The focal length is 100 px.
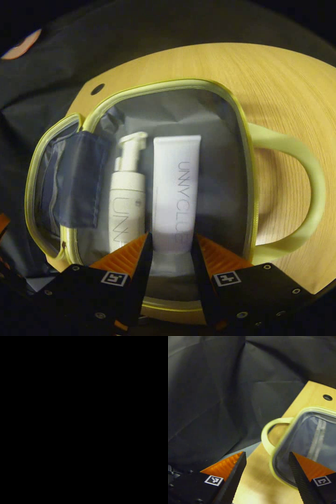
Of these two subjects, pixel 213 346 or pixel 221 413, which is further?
pixel 221 413

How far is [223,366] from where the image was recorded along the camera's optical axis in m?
0.468

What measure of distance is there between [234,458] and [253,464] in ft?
0.544

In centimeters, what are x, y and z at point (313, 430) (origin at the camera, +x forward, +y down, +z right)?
(29.7, 4.5, 20.5)

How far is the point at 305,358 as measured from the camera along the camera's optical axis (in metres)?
0.401

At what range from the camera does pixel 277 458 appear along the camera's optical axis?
245mm

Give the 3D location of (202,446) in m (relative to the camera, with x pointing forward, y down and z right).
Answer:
(0.636, 0.212, -0.356)

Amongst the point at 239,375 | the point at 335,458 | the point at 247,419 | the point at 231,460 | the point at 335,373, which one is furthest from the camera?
the point at 247,419

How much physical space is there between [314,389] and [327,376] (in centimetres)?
12.6

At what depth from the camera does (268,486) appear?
8.49 inches

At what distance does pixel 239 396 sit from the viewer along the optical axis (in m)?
0.649

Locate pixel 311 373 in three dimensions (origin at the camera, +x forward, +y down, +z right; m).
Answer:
(0.466, -0.311, 0.343)

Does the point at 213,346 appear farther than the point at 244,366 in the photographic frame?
No

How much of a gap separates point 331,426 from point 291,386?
0.462m

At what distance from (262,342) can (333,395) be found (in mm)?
553

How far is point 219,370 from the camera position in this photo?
467 millimetres

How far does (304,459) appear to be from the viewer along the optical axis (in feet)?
0.368

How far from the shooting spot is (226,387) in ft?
1.813

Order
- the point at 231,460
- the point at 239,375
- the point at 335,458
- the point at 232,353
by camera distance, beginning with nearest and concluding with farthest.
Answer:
1. the point at 231,460
2. the point at 335,458
3. the point at 232,353
4. the point at 239,375

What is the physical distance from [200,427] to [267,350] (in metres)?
0.668

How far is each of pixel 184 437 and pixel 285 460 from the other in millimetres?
573

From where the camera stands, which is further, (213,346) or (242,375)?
(242,375)

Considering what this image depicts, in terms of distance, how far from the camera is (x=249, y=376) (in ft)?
1.979
